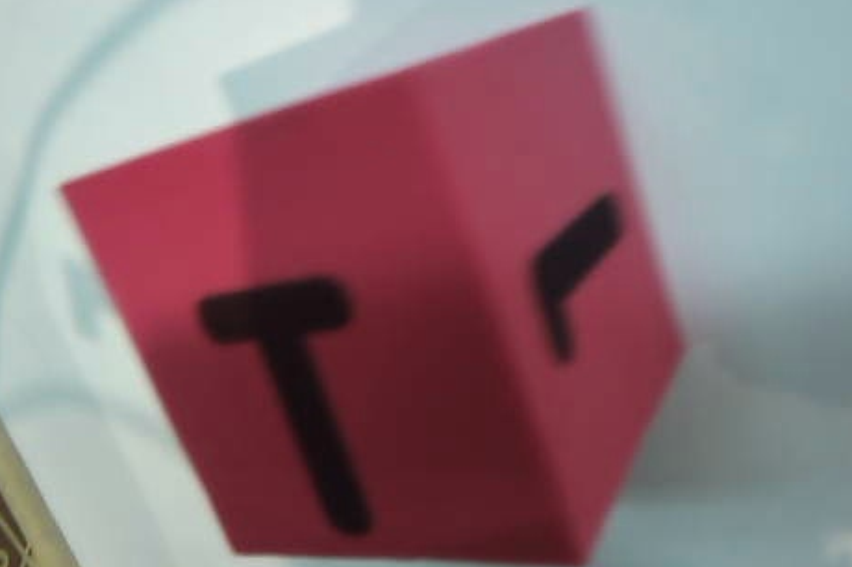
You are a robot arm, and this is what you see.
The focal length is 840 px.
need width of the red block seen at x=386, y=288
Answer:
Roughly 6.6 cm.
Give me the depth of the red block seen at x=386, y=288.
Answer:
Roughly 7.9 cm from the viewpoint.
